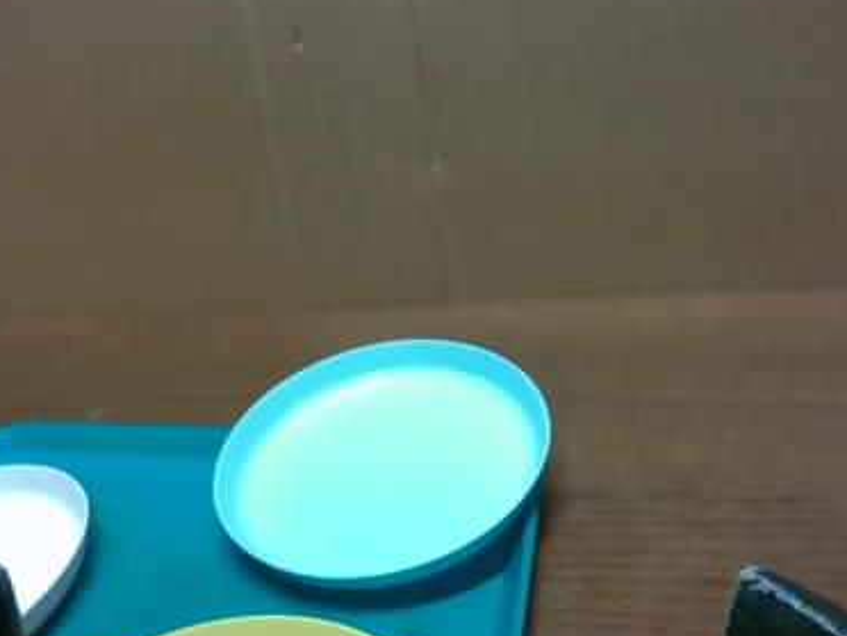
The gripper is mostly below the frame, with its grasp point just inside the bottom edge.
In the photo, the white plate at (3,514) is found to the left of the gripper.
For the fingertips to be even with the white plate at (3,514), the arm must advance 28.5 cm.
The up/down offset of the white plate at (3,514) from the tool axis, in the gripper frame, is 20.6 cm down.
